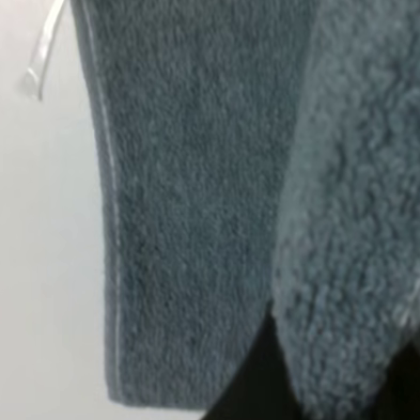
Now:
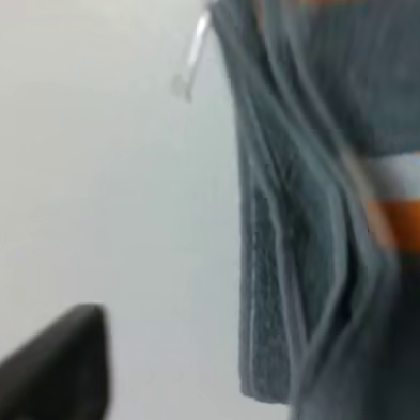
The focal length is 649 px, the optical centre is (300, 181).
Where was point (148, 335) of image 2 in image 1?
[12, 346]
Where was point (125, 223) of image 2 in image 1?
out of view
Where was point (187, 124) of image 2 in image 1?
[43, 123]
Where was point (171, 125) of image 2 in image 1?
[26, 125]
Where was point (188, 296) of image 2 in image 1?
[54, 304]
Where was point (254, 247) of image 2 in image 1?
[121, 249]
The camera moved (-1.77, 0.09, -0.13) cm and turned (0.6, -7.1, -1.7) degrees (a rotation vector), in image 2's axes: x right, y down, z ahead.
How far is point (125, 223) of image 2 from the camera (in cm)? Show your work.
Same point in image 1: out of view, so can't triangulate
Depth ≈ 24.3 cm
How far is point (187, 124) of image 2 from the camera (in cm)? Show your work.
Same point in image 1: (43, 123)
Lens distortion: small
With the camera's turn undone = (43, 123) rotated by (-0.6, 7.1, 1.7) degrees = (134, 126)
Parallax in x = 134 − 187 = -53 px
Pixels from centre = 134 − 300 = -166 px
Depth = (focal length × move right − pixels from centre × move ahead) ÷ parallax = (649 × (-1.77) − (-166) × (-0.13)) ÷ (-53) = (-1148.73 − 21.58) ÷ (-53) = -1170.31 ÷ (-53) = 22.1 cm
